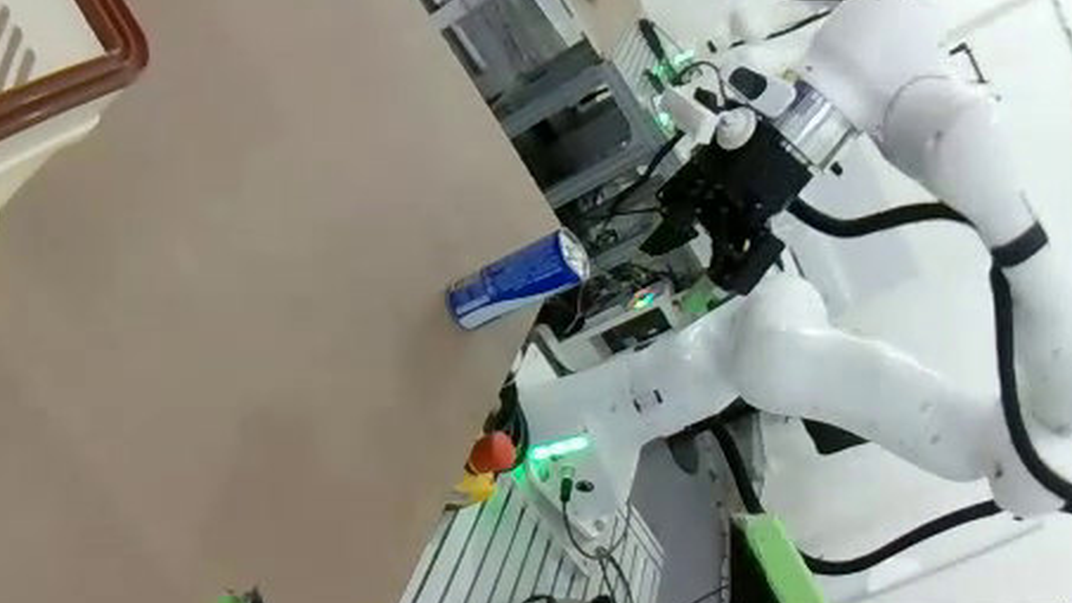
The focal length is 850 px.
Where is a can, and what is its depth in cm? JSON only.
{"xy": [545, 268], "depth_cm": 76.3}
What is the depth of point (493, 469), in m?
0.84
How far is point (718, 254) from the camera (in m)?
0.70
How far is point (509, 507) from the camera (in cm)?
96.4
